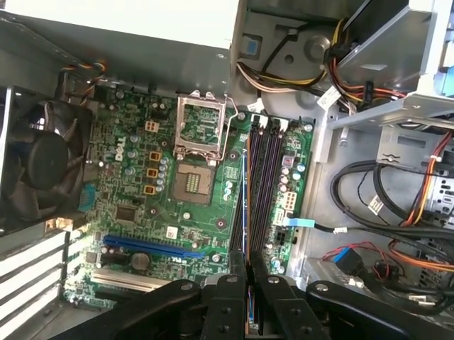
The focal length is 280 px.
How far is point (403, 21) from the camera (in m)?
0.164
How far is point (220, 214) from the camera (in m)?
0.306
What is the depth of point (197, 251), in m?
0.309
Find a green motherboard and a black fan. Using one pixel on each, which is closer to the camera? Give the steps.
Green motherboard: pixel (158, 198), depth ≈ 30.6 cm
Black fan: pixel (47, 136), depth ≈ 19.9 cm
Comparison: 19.9 < 30.6
Closer: black fan
